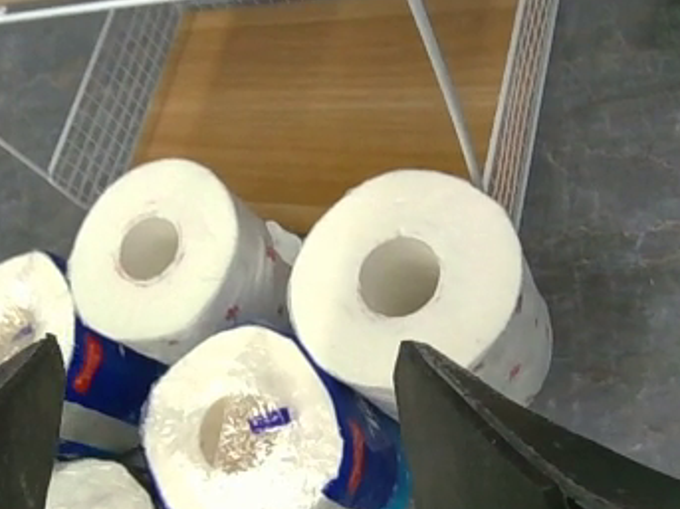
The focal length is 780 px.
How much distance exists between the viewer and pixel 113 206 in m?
0.440

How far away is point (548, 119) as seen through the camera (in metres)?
0.496

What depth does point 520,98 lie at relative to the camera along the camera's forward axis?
18.39 inches

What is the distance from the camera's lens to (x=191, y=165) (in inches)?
16.88

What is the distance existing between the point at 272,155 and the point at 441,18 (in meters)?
0.147

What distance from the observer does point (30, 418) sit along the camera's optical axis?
0.393ft

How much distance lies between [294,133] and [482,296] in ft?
0.798

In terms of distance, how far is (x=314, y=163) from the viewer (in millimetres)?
529

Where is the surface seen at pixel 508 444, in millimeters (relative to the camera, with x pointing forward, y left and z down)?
(96, -20, 23)

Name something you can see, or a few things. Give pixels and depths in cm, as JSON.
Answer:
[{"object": "blue-white roll", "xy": [272, 450], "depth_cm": 35.0}]

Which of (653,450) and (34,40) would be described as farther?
(34,40)

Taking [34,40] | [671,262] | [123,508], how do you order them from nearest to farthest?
[123,508]
[671,262]
[34,40]

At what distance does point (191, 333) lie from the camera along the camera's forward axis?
39.7 centimetres

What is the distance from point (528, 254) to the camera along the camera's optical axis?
46.7 centimetres

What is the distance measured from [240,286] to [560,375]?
178mm

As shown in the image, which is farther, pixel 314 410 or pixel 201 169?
pixel 201 169

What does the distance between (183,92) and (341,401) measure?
13.10 inches

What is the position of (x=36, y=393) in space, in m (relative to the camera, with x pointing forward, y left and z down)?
(0.124, 0.051, 0.023)
